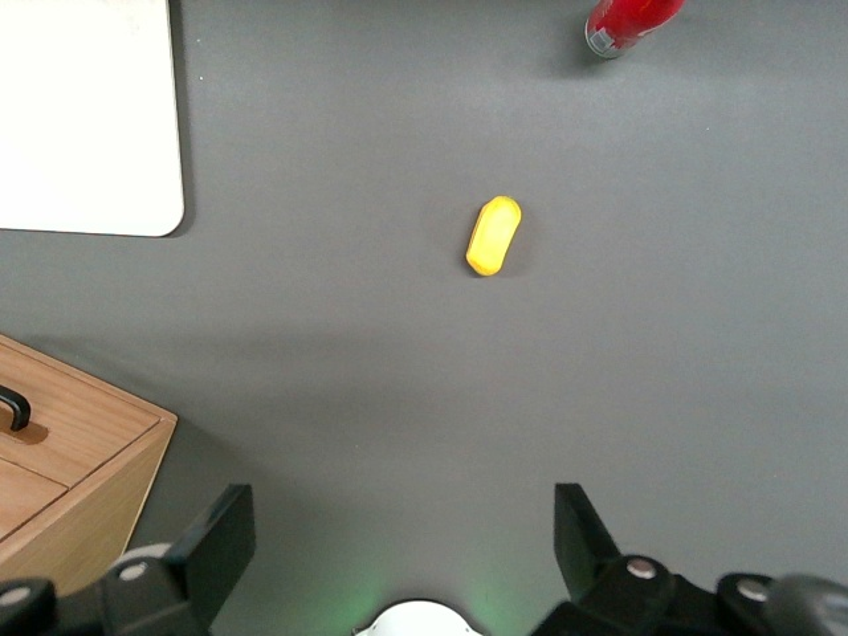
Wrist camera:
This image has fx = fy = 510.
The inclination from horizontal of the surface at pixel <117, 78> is 0 degrees.
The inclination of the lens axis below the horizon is 75 degrees.
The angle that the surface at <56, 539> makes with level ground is 88 degrees.
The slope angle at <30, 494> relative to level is 88 degrees.
